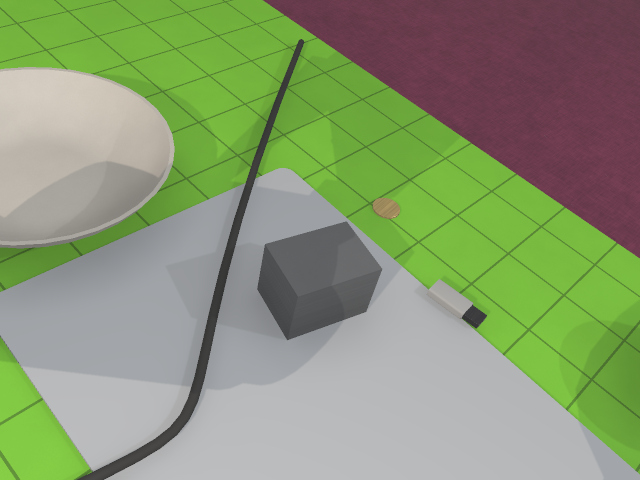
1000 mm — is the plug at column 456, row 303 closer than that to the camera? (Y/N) Y
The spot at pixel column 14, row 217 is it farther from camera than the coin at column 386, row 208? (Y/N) N
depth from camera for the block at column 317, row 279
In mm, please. 381 mm
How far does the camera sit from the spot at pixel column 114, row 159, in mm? 479 mm
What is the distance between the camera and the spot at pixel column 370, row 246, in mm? 470 mm
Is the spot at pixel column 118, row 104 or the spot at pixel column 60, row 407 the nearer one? The spot at pixel column 60, row 407
